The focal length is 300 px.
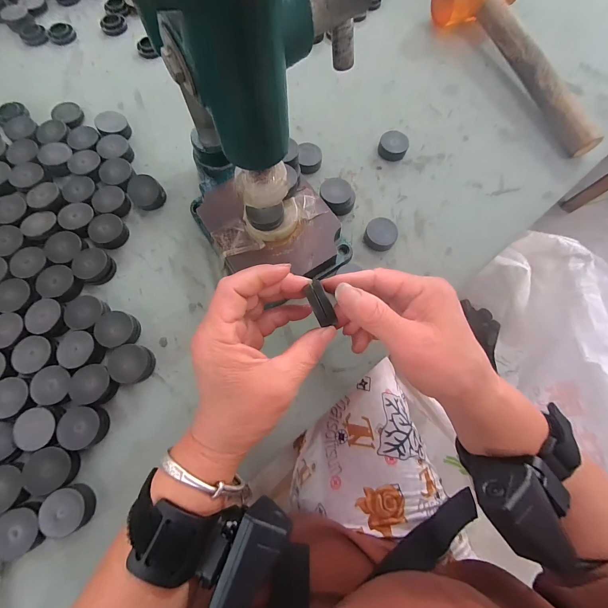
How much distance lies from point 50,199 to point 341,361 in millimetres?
341

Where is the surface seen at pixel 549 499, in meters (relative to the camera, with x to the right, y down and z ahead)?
(0.147, 0.117, 0.178)

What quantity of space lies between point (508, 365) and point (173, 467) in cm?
61.0

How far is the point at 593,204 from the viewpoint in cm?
117.1

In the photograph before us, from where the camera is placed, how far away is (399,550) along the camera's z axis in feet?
0.89

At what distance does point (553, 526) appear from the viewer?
17.4 cm

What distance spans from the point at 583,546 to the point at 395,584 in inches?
5.20

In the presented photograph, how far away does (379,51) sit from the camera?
0.41 m

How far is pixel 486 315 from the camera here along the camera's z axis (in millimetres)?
683

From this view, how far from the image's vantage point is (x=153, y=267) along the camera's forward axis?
0.30 metres

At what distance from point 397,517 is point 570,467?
0.17 metres

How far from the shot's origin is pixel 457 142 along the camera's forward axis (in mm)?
363

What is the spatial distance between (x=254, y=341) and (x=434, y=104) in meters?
0.38

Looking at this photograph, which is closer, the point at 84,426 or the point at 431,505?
the point at 84,426

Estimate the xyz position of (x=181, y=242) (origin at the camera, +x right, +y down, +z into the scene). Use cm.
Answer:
(-12.9, -6.4, 31.2)

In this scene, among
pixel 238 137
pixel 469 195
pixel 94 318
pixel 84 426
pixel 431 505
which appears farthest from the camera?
pixel 469 195

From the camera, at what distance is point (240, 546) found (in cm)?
18.0

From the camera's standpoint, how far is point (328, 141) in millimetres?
357

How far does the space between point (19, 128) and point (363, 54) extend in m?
0.43

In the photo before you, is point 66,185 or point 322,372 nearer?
point 322,372

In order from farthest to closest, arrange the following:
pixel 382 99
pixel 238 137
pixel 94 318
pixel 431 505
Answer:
pixel 382 99
pixel 431 505
pixel 94 318
pixel 238 137

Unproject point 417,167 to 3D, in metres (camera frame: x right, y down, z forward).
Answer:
(0.134, -0.161, 0.350)

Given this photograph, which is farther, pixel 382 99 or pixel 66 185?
pixel 382 99
